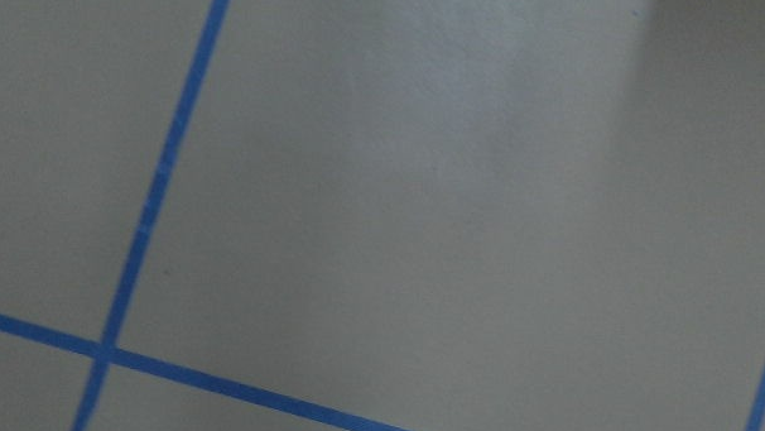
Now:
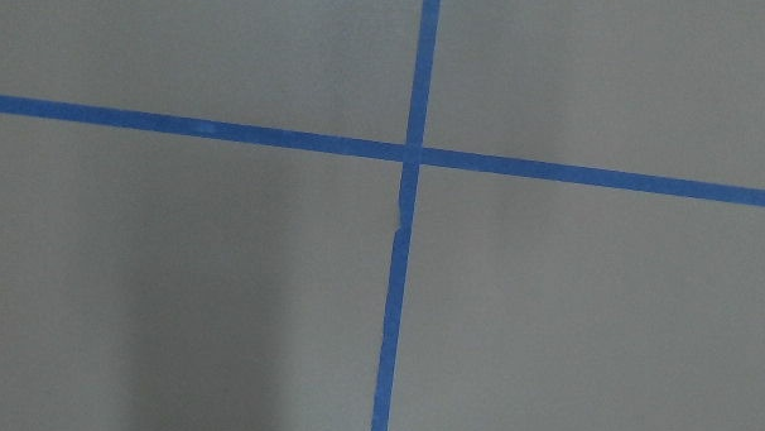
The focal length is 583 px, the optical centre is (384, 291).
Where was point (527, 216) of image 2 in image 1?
out of view
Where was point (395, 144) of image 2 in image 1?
out of view
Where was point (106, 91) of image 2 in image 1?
[459, 429]
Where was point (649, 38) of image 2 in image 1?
out of view
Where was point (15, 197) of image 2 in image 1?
out of view
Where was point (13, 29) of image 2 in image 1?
[387, 359]
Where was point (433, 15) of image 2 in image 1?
[761, 407]
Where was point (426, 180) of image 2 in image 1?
out of view
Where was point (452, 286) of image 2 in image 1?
out of view
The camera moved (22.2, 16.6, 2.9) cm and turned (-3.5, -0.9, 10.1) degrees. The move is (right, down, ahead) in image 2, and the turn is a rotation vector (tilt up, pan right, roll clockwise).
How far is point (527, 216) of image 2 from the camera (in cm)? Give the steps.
Same point in image 1: out of view, so can't triangulate
Estimated depth ≈ 34.7 cm
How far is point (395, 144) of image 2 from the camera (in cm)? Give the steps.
Same point in image 1: out of view, so can't triangulate
Estimated depth ≈ 34.1 cm
